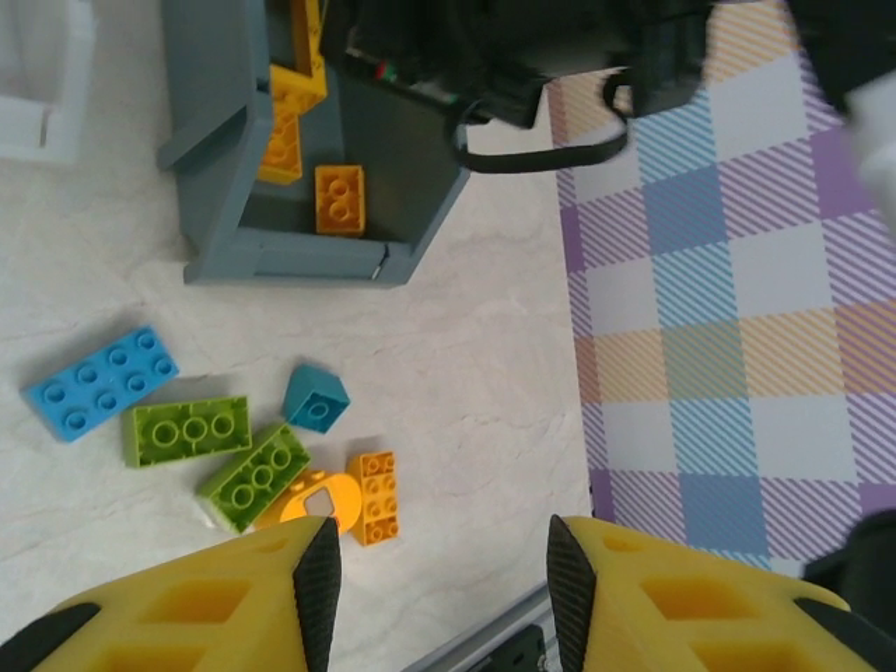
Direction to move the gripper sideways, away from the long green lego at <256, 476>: right.
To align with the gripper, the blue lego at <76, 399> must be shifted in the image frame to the right.
